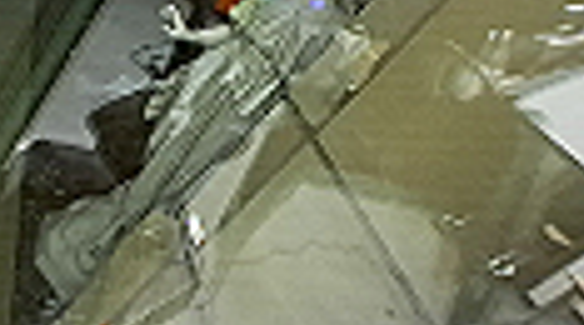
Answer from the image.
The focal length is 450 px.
Q1. How far from the camera would you say the spot at pixel column 526, row 112 is?
A1. Maybe 27.0 cm.

Q2. Where along the depth axis is the spot at pixel column 491, row 302, counting from the camera?
A2. The depth is 27.2 cm.

Q3. Tell me how far it is between the spot at pixel column 516, row 177 and the spot at pixel column 511, row 72.
A3. Estimated: 6.3 cm.

Q4. The spot at pixel column 491, row 302 is how far from the spot at pixel column 526, row 112?
A4. approx 11.0 cm

Q5. Along the viewing direction, how far away is the spot at pixel column 516, row 177?
A5. 26.8 cm from the camera.

Q6. What depth would a depth sensor at the camera report for the spot at pixel column 511, row 72?
A6. It's 27.9 cm away.

Q7. In the actual world, the spot at pixel column 531, row 147 is how far from the spot at pixel column 536, row 207?
A7. I'd say 3.3 cm.

